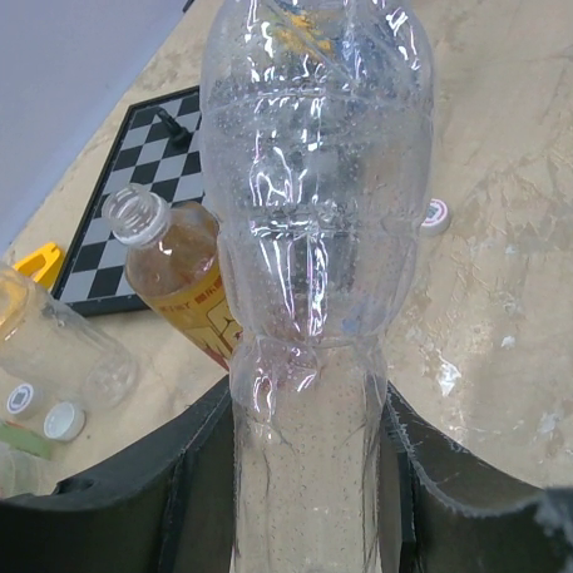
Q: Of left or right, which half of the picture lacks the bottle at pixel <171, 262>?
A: Right
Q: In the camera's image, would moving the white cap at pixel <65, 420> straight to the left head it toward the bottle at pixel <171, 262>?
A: No
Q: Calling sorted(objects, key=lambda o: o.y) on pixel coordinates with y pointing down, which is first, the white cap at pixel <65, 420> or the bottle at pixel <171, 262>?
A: The bottle
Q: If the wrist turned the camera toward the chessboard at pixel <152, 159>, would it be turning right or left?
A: Left
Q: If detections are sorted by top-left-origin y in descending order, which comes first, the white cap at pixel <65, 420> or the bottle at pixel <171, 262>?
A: The white cap
